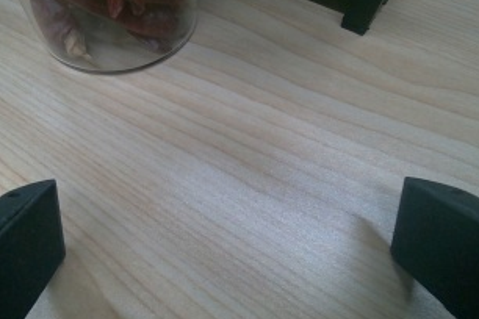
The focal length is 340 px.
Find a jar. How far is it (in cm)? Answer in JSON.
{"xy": [115, 24], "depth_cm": 10.9}
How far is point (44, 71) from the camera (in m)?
0.126
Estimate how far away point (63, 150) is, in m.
0.111
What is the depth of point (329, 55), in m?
0.129
